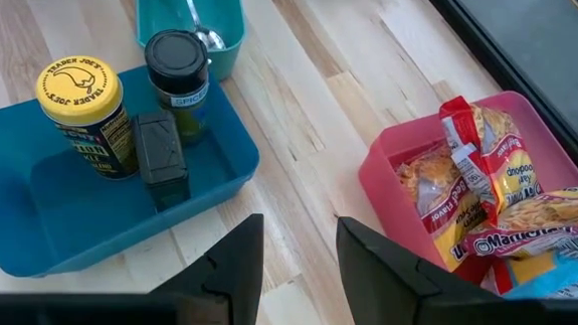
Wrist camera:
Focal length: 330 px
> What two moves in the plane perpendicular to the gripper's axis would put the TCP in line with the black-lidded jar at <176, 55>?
3.1in to the left and 2.1in up
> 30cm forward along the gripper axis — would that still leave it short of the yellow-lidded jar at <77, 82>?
no
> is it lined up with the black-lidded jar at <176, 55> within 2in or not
no
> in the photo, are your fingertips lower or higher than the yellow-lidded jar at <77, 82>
lower
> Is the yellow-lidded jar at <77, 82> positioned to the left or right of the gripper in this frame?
left
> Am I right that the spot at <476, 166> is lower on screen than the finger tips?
no
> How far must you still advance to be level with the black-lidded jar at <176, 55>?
6.0in
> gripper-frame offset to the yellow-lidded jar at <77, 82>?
5.2in to the left, 1.5in up and 4.6in forward
